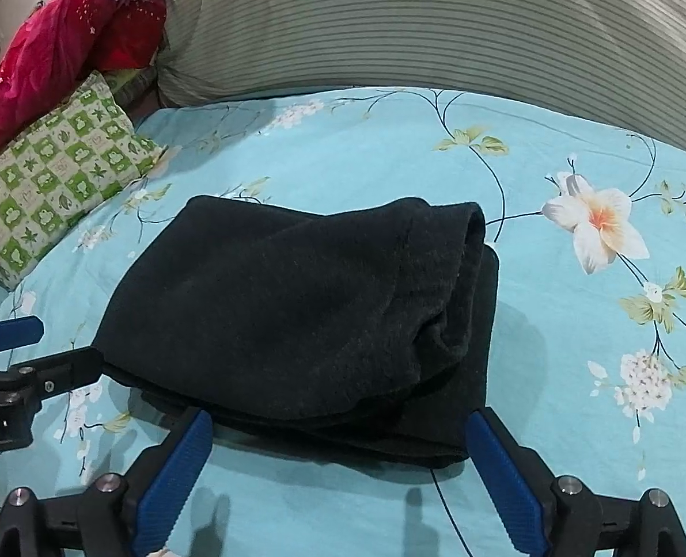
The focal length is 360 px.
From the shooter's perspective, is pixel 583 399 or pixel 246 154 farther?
pixel 246 154

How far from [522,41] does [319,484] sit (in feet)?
1.484

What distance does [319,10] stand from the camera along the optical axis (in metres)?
0.367

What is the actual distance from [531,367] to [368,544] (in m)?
0.134

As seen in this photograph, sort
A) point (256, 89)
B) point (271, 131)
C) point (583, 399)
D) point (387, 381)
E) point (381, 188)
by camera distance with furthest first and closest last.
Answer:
point (256, 89)
point (271, 131)
point (381, 188)
point (583, 399)
point (387, 381)

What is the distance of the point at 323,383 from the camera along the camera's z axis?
0.141 m

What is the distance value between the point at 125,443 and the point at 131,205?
0.328m

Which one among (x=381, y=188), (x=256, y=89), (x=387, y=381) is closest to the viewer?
(x=387, y=381)

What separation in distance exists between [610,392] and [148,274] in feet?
0.987

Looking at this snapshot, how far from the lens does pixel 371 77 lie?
0.415 meters

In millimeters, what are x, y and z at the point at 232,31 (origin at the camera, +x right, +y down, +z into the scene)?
(-165, -387, 431)

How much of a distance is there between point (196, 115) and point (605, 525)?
669 mm

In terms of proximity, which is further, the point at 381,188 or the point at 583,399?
the point at 381,188

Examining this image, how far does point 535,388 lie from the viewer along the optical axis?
17.4 cm

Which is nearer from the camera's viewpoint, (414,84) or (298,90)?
(414,84)

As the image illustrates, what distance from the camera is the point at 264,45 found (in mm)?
434

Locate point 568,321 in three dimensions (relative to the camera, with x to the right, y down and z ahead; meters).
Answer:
(0.150, 0.025, 0.200)

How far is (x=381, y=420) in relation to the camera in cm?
14.2

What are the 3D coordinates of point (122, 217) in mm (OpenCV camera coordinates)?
(-281, -85, 388)

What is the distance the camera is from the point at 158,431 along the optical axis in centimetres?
19.1

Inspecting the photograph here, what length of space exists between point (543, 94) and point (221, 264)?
15.37 inches

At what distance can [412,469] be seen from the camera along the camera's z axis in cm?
15.8

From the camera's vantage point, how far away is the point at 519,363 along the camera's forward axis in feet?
0.613
